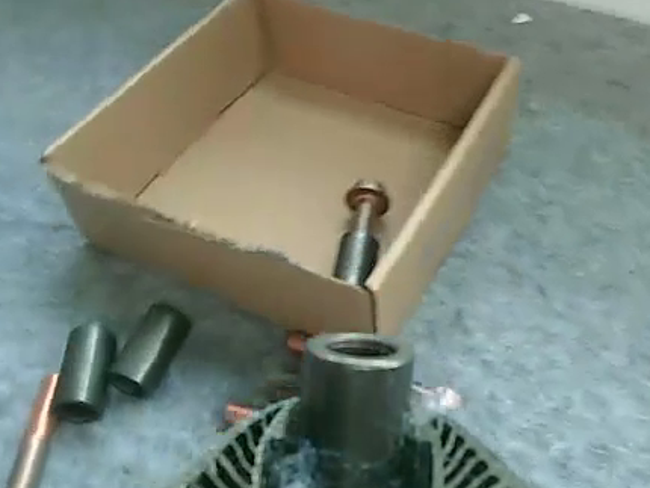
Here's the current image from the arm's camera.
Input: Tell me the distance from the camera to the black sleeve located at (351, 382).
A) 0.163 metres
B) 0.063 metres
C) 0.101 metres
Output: C
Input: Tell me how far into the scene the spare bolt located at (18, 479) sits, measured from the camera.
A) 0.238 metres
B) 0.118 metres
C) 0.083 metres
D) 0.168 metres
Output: A
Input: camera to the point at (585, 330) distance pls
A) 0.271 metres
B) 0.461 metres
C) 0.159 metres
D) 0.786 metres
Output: A
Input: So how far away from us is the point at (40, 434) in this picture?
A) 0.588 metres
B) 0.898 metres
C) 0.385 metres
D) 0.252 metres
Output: D
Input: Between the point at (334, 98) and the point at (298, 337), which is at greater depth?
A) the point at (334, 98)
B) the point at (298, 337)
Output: A
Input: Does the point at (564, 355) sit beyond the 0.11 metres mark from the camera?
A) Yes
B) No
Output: A
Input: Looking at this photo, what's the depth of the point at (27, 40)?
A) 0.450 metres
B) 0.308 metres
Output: A
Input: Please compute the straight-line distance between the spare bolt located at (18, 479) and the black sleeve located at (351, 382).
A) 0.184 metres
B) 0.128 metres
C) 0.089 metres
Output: A
